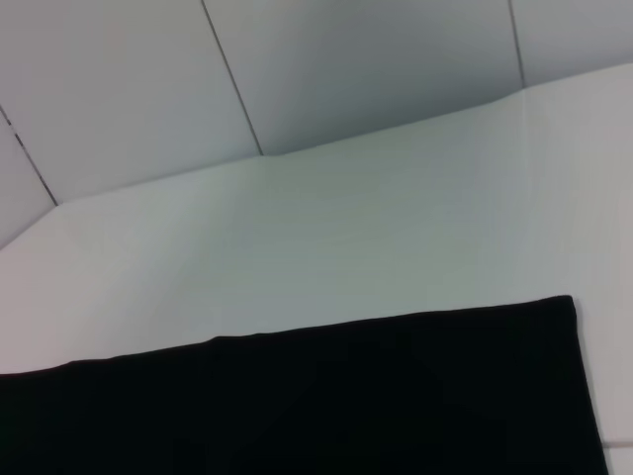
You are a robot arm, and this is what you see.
**What's the depth to the spot at pixel (355, 66)? Roughly is fine.**
0.81 m

**From this vantage point, how far off is the spot at pixel (425, 325)? Roughly is fine.**
0.43 m

**the depth at the black shirt seen at (297, 406)? Roughly is fine.**
0.40 m

**How far away does the grey panelled wall seen at (346, 68) sit from the point where this was shot? Roughly is fine.**
0.82 m

**How far into the scene is the spot at pixel (58, 419), counting from the camera? Roughly is fine.**
0.48 m

**Which of these two is further from the camera: the spot at pixel (192, 52), the spot at pixel (305, 323)?**
The spot at pixel (192, 52)

